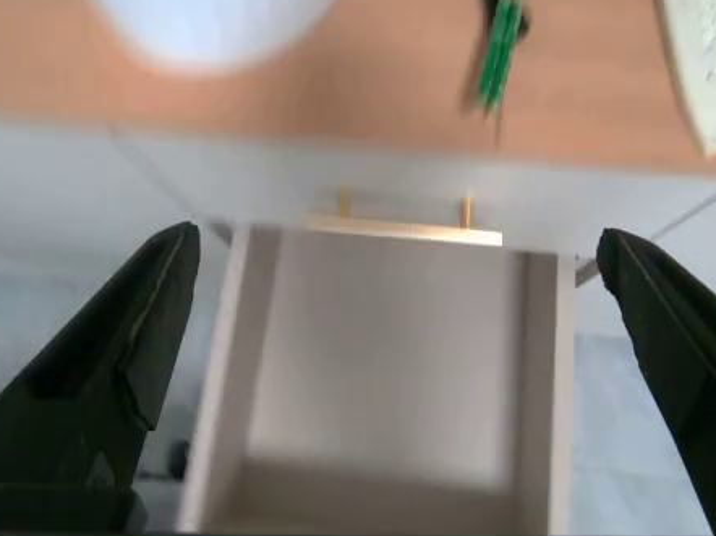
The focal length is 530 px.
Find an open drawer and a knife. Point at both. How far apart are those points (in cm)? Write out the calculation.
Open drawer: pixel (383, 387), depth ≈ 60.3 cm
Knife: pixel (705, 46), depth ≈ 26.1 cm
Difference across the image ≈ 29.7 cm
Depth difference = 60.3 - 26.1 = 34.2 cm
Distance = sqrt(difference across the image^2 + depth difference^2) = sqrt(29.7^2 + 34.2^2) = 45.3 cm
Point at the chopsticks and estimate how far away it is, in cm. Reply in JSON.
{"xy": [499, 38], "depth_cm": 26.1}
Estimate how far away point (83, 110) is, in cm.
28.0
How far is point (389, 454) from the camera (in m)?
0.594
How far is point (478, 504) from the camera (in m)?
0.579
